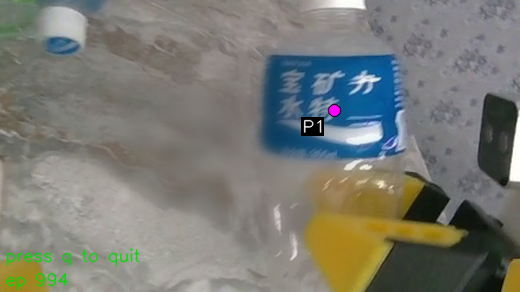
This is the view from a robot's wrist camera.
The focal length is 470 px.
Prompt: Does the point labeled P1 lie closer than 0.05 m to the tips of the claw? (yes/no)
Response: no

